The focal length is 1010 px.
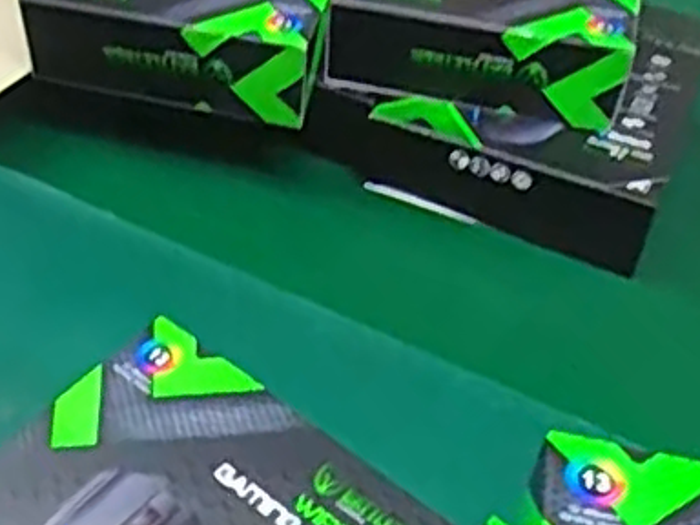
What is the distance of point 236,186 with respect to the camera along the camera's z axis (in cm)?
58.3

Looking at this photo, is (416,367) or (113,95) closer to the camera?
(416,367)

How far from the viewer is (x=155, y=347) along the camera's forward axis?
0.419 metres

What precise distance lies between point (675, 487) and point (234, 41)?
304 mm

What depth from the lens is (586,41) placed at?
51.8 centimetres

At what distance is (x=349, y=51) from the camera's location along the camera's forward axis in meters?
0.550

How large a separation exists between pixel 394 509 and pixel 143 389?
11.1 cm

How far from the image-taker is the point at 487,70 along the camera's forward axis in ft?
1.765

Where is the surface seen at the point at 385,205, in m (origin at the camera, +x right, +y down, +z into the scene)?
(0.020, -0.033, 0.586)

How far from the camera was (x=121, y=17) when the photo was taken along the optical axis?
0.515m

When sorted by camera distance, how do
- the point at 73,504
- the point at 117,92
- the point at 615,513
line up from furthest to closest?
1. the point at 117,92
2. the point at 73,504
3. the point at 615,513

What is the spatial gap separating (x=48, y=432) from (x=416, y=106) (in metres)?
0.275

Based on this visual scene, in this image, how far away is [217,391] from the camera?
40.8cm

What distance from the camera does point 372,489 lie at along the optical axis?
38.4 centimetres

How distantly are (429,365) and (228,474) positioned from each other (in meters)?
0.144

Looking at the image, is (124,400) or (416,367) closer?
(124,400)

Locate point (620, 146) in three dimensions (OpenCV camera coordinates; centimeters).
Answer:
(14.2, -6.1, 54.3)

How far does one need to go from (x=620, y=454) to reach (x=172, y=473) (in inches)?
6.32

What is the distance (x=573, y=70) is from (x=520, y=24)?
38 millimetres

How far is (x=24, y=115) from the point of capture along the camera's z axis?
1.881ft

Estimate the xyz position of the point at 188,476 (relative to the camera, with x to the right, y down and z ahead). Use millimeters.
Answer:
(-61, 80, 378)

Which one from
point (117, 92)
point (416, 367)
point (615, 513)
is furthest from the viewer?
point (117, 92)
